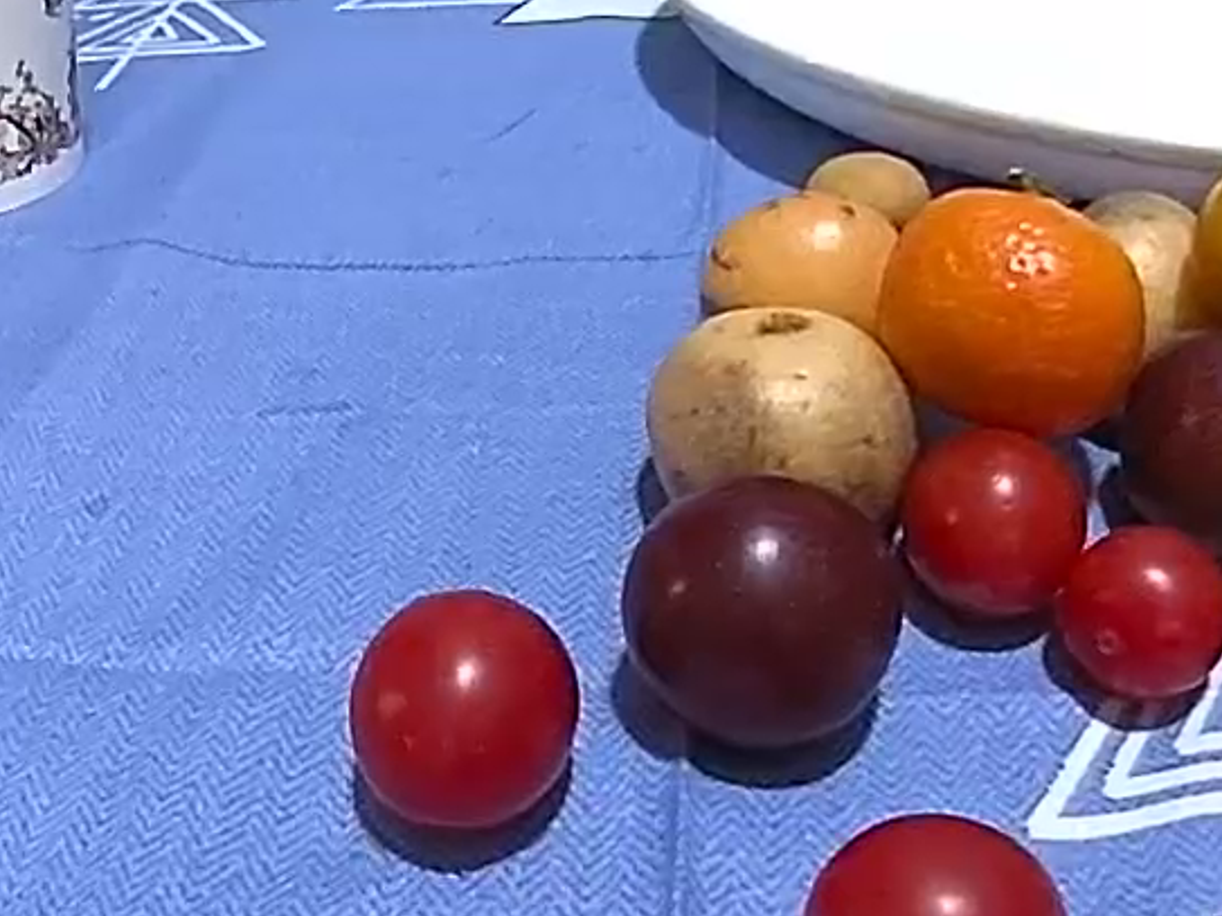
<question>Edge to edge, how wide is the tomato located at (x=457, y=687)?</question>
<answer>1.2 in</answer>
<question>Let me check the distance from the white plate located at (x=995, y=19) to the tomato located at (x=457, y=687).</question>
<answer>13.1 in</answer>
<question>Which is more close to camera, the tomato located at (x=457, y=687) or the white plate located at (x=995, y=19)?</question>
<answer>The tomato</answer>
